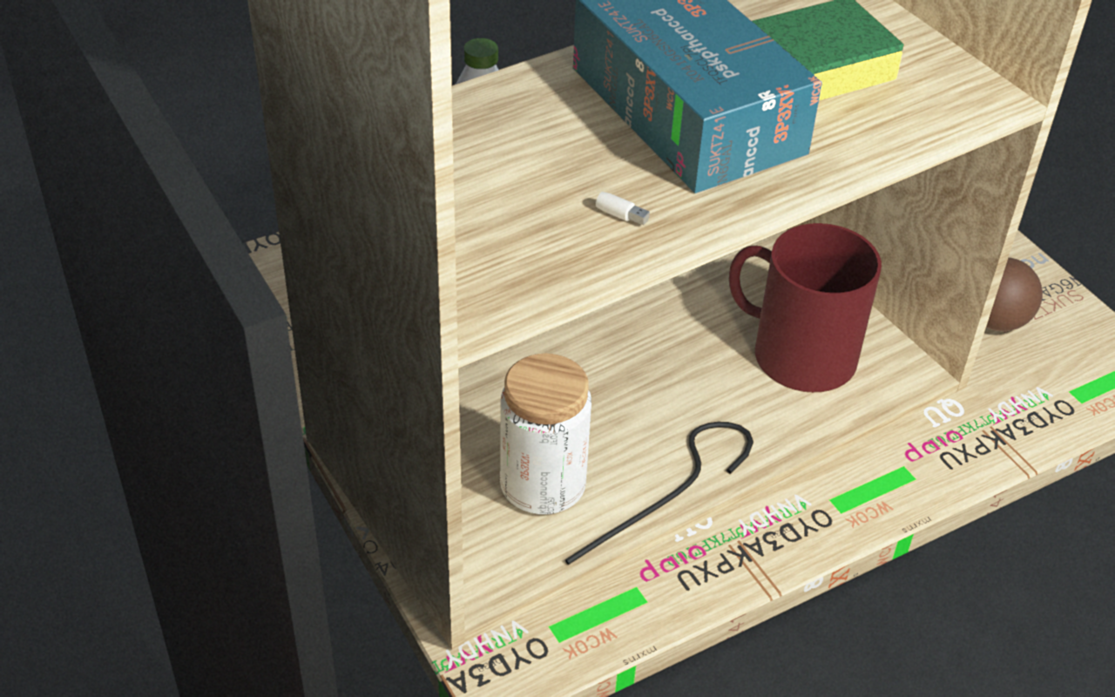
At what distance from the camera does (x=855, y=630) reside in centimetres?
196.0

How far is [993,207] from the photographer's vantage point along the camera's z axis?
1.168 metres

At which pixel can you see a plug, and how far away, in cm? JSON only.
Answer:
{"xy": [622, 208], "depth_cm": 96.8}

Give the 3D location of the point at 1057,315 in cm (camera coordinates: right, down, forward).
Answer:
(45.9, -3.0, 136.7)

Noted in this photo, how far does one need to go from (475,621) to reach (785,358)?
35.5 cm

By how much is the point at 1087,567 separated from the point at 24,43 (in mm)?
1579

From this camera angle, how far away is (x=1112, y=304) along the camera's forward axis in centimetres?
242.7

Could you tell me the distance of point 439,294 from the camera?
840 mm

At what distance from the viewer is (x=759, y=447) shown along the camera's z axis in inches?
48.21

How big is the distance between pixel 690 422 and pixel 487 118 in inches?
13.19

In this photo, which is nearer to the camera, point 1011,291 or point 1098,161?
point 1011,291

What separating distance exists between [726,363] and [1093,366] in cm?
33.0

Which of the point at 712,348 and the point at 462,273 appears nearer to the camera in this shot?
the point at 462,273

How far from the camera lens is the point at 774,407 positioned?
4.124ft

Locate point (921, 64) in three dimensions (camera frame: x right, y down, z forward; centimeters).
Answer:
(27.3, -21.2, 111.5)

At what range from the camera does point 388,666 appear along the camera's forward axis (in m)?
1.899

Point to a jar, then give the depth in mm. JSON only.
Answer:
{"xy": [544, 433], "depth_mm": 1094}

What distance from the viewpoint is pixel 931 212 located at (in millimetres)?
1233

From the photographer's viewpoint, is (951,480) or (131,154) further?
(951,480)
